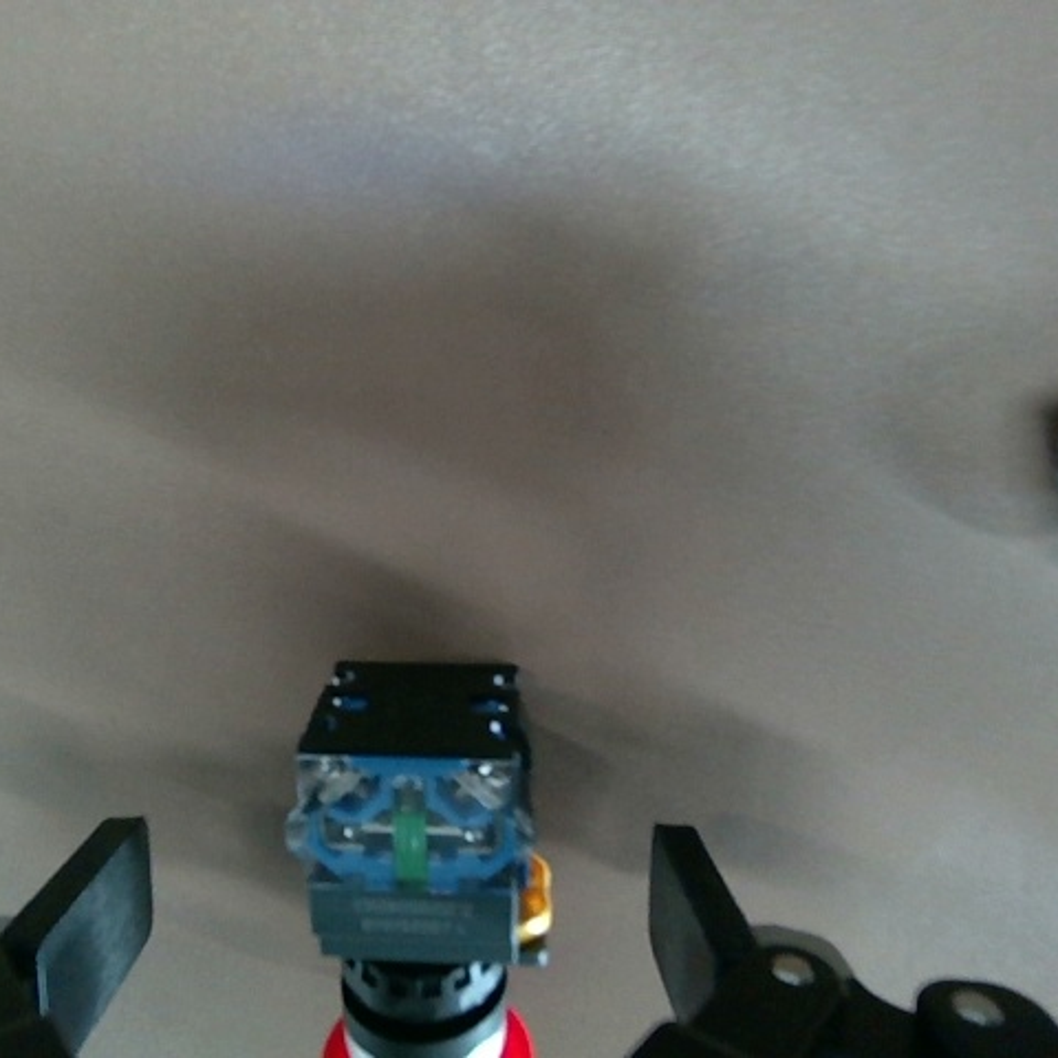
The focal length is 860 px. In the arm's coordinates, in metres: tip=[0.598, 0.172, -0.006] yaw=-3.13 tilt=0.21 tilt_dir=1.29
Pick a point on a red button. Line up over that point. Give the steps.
Red button: pixel (411, 847)
Spot straight below the gripper: (408, 842)
Offset right in the image ≈ 0.004 m
Offset up in the image ≈ 0.023 m
Image right, in the arm's axes = (cos(yaw), sin(yaw)) = (cos(-3.13), sin(-3.13)) = (-1.000, -0.012)
Image up, in the arm's axes = (-sin(yaw), cos(yaw)) = (0.012, -1.000)
Move = offset right × image right + offset up × image up = 0.004 × (-1.000, -0.012) + 0.023 × (0.012, -1.000) = (-0.004, -0.023) m
Target = tip + move = (0.598, 0.172) + (-0.004, -0.023) = (0.594, 0.149) m
Length of the move = √((-0.004)² + (-0.023)²) = 0.023 m
Lined up before the move (within 0.02 m)? 0.023 ≥ 0.02, so no
